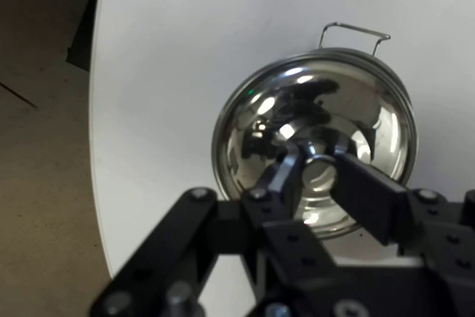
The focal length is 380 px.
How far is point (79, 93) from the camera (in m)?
1.03
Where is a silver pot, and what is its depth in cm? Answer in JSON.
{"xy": [330, 88], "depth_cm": 17.1}
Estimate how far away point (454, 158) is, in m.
0.27
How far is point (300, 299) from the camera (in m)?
0.08
